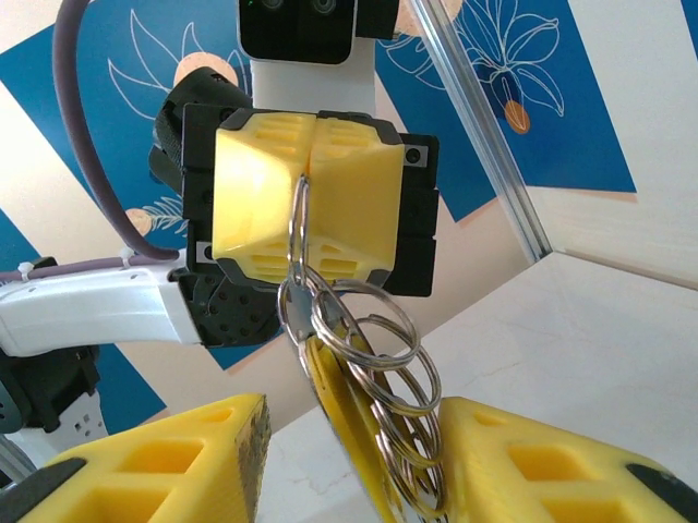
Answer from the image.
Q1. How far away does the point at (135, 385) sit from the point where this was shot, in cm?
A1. 77.5cm or so.

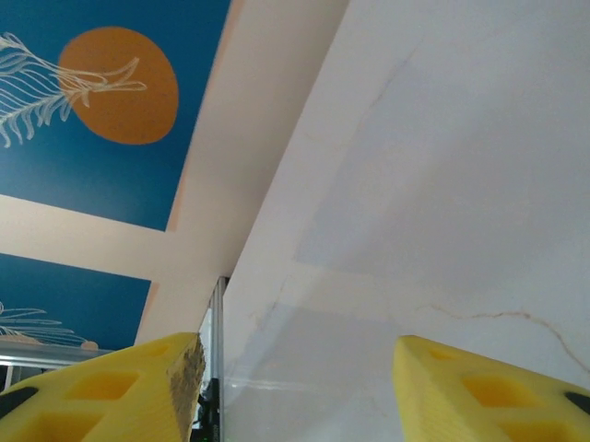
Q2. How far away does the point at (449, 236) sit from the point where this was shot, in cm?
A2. 19.8cm or so.

